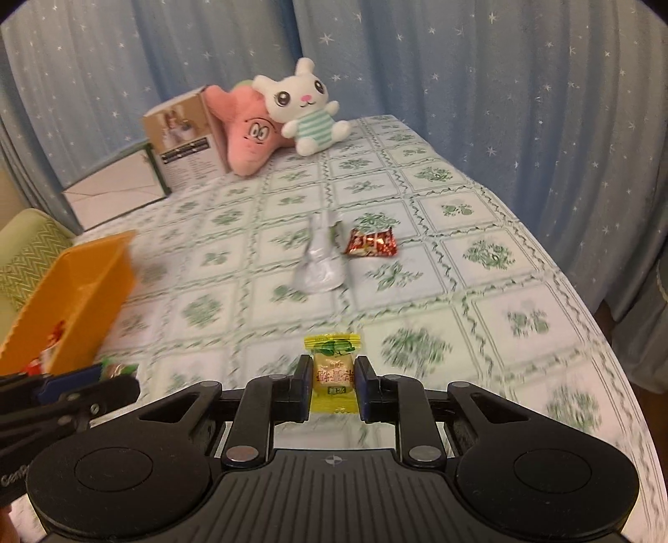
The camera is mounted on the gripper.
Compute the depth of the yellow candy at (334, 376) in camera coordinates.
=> The distance from the camera to the yellow candy at (334, 376) is 136 mm.
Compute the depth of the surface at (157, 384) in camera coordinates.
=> The distance from the camera to the surface at (157, 384) is 254 mm.
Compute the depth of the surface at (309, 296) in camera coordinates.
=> The distance from the camera to the surface at (309, 296) is 295 mm.
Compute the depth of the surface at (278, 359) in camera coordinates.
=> The distance from the camera to the surface at (278, 359) is 251 mm.
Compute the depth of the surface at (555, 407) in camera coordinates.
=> The distance from the camera to the surface at (555, 407) is 170 mm.
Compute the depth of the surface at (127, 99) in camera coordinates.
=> The distance from the camera to the surface at (127, 99) is 681 mm.
